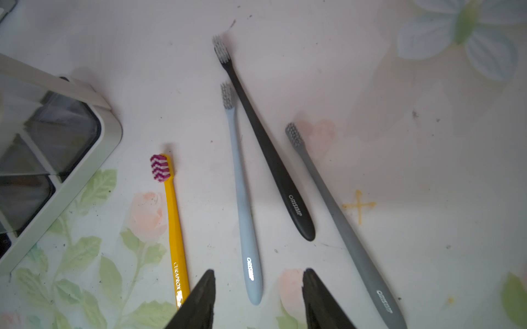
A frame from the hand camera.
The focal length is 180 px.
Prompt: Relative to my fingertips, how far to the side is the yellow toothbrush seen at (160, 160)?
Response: 3.6 in left

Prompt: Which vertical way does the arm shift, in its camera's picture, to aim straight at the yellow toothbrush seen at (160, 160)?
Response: up

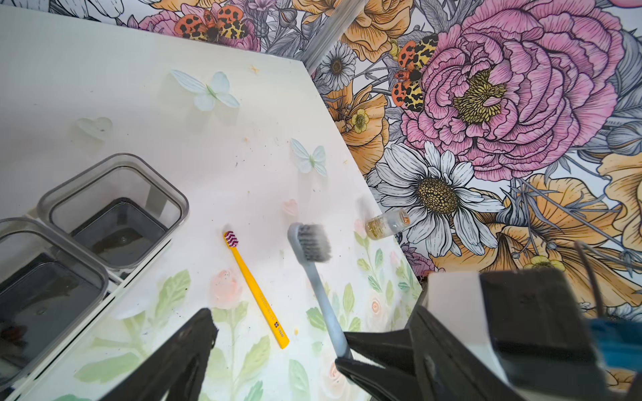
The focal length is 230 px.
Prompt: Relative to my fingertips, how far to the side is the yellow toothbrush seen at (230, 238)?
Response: 4.8 in left

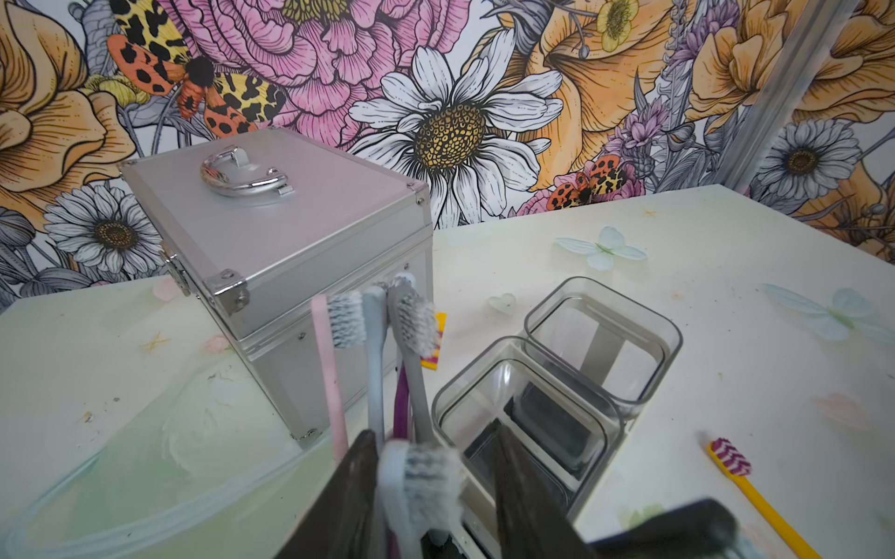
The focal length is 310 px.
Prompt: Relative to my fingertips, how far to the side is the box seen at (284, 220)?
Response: 4.0 in left

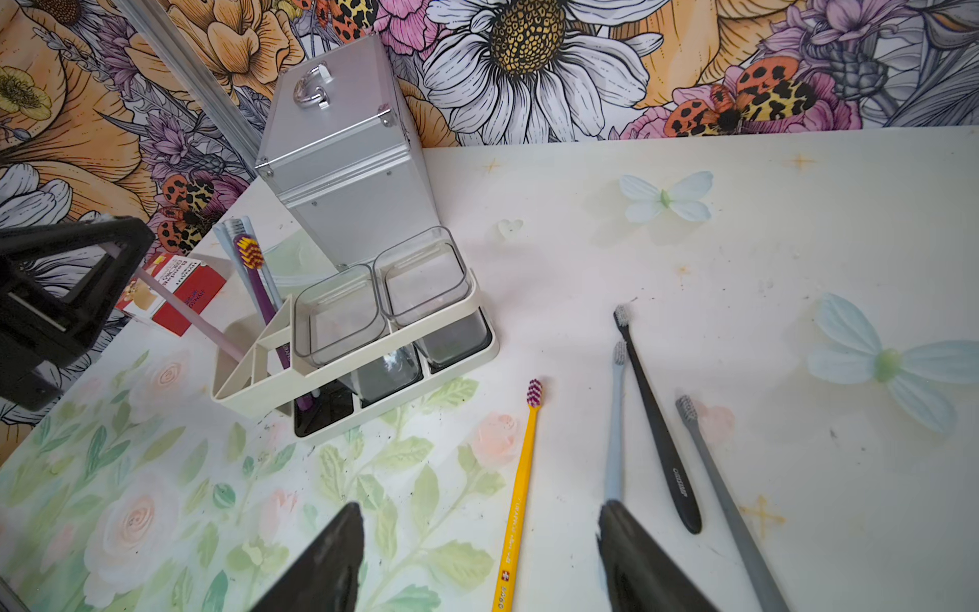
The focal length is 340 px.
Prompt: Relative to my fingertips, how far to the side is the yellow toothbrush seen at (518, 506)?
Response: 1.1 in right

